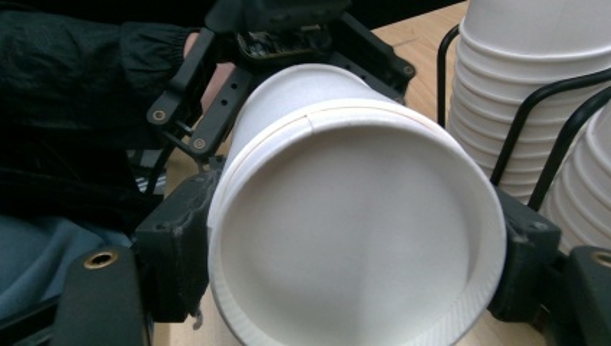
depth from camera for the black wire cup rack Roughly 3.1 inches.
